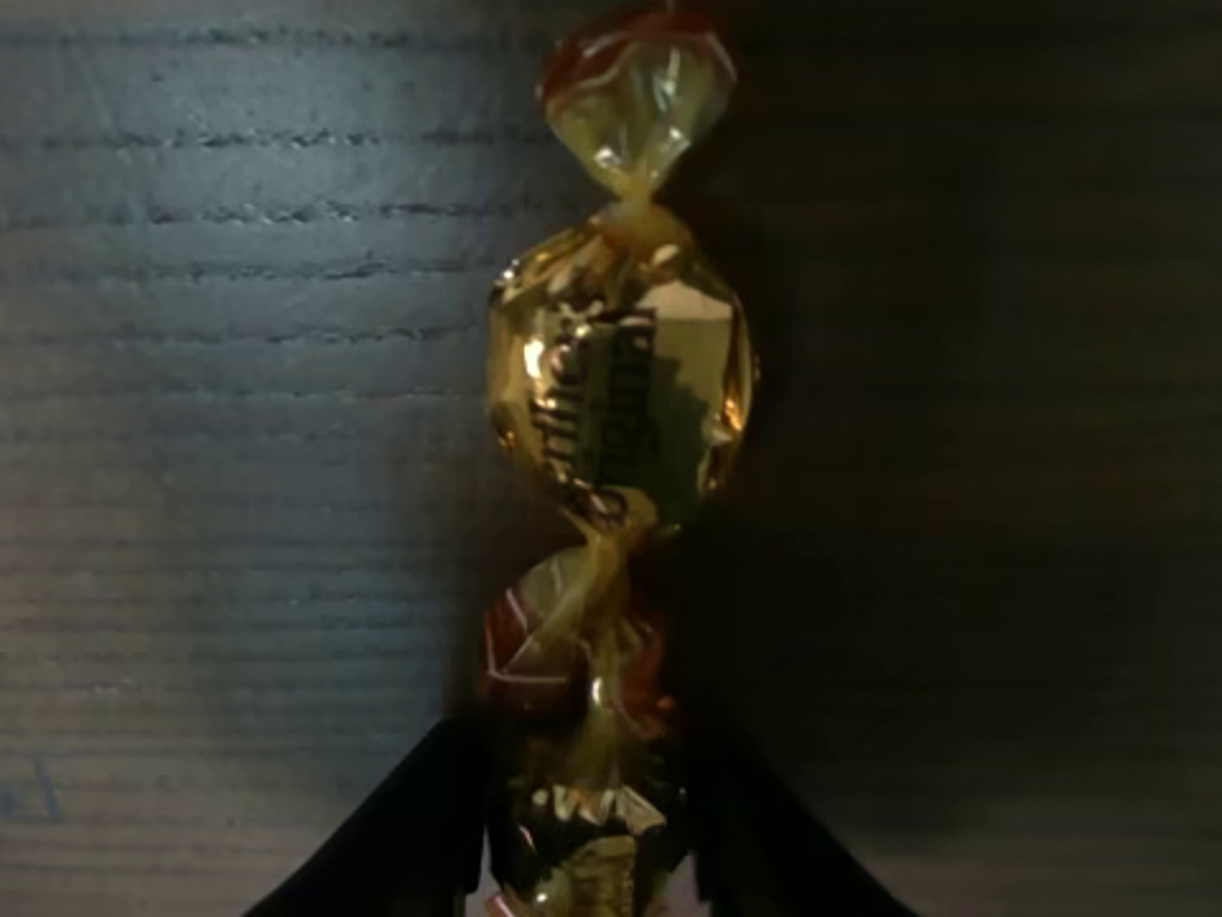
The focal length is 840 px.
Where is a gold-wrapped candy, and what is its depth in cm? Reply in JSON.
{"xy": [619, 357], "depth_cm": 6.3}
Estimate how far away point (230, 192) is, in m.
0.07
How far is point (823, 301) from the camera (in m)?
0.07
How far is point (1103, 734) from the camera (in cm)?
8.9
